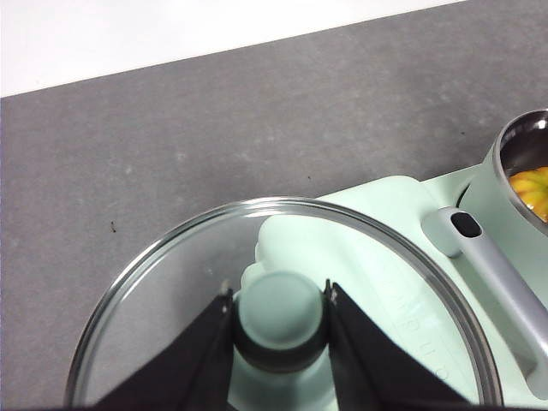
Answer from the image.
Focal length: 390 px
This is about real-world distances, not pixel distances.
> Measure how far the point at (282,49) and the point at (169,348) are from each other.
61.7 cm
> Estimate the camera's range to the point at (219,120).
53.5 cm
> Estimate how far from the lens the point at (491,71) is.
60.2 cm
> Is it the case that the point at (172,322) is closer to the camera than the point at (169,348)?
nope
> Compare the point at (282,49) with the point at (296,342): which one is closer to the camera?
the point at (296,342)
> Give me the depth of the point at (306,336).
10.7 cm
> How much is the distance from the point at (219,120) to the point at (172,322)?
40.1 cm
